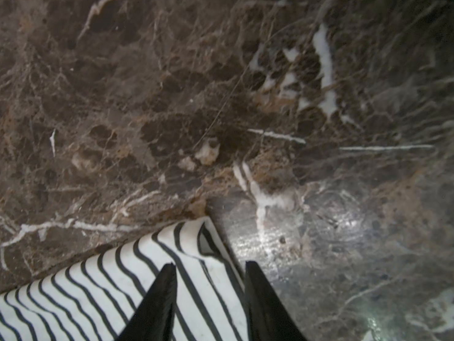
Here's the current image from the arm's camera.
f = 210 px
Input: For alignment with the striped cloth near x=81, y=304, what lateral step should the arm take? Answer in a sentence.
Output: Lining my fingers up with the striped cloth near x=81, y=304 takes a sideways move of 4 in to the left.
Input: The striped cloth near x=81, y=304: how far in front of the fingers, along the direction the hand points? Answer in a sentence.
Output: The forward offset of the striped cloth near x=81, y=304 from the gripper's fingertips along the gripper's axis is 2 in.
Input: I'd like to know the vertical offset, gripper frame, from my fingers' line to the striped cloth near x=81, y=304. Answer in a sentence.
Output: Aligning the fingers with the striped cloth near x=81, y=304, as seen in the wrist camera, takes a vertical move of 4 in down.
